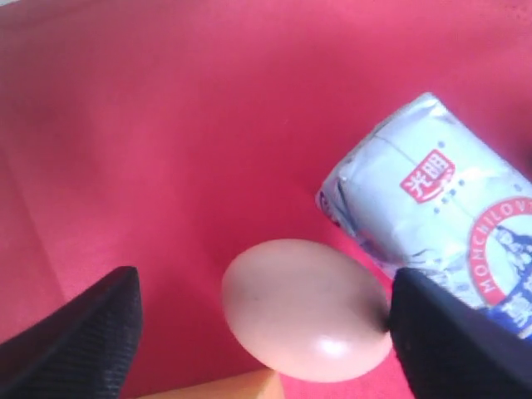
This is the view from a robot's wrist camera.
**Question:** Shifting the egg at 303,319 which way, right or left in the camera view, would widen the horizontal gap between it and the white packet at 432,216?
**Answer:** Left

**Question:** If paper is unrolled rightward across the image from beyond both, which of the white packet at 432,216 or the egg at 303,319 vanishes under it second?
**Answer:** The white packet

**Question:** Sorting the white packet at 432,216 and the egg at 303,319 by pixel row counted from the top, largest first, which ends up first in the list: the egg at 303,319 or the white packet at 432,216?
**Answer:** The egg

